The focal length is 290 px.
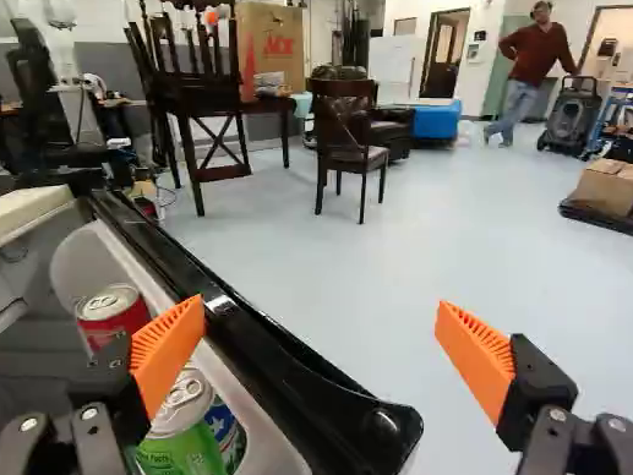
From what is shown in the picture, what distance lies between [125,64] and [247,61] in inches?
69.61

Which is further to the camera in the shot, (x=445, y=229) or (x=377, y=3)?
(x=377, y=3)

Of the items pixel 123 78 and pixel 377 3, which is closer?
pixel 123 78

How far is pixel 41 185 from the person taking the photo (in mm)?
361

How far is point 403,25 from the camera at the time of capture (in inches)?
273.79

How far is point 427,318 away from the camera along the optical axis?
1.265 metres

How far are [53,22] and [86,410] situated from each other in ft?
6.941

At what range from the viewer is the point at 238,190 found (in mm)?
2680

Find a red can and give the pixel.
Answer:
(113, 309)

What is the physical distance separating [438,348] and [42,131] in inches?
111.78

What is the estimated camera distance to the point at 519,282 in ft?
4.873

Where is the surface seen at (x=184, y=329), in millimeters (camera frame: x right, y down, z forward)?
(-68, 48, 154)

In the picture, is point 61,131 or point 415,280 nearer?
point 415,280

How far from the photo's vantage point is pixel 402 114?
3229 millimetres

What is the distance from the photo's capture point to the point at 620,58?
5141 mm

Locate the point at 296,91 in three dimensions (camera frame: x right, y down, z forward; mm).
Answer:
(-165, -1275, 2555)

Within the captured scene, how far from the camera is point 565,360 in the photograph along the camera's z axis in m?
1.071

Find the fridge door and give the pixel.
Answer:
(287,381)

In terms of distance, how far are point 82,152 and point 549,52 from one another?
16.471ft
